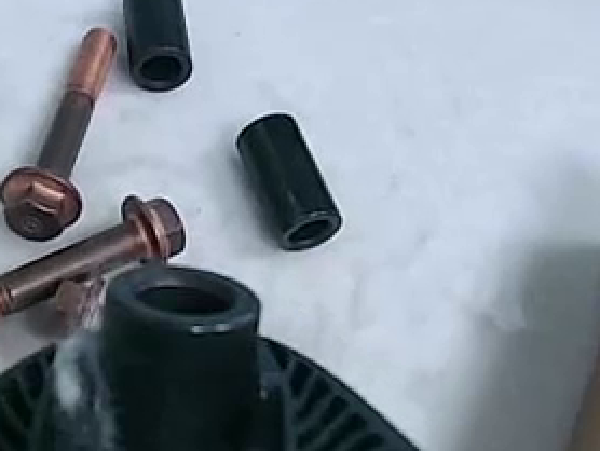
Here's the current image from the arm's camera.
The spot at pixel x=346, y=434 — depth? In inches, please. Leave out the unit.
4.4
Compute the depth of the spot at pixel x=55, y=35 in camera coordinates. In inches, please. Leave out the unit.
11.5
Tell me how far into the scene the spot at pixel x=67, y=80 sits, measured from the camera. In inches, please. Leave out the unit.
10.9
From where this photo was taken, how far away is the spot at pixel x=400, y=197? In inches, please. Leave out the unit.
11.4
Can you tell if the spot at pixel x=61, y=111 is closer to the camera than the spot at pixel x=443, y=108?
yes
Guess how far the spot at pixel x=169, y=180 is from the lens. In inches, please. Leave out the unit.
10.7
For the log: distance between the spot at pixel x=169, y=180 and the spot at pixel x=400, y=197? In inches, please. Leave out the unit.
2.7
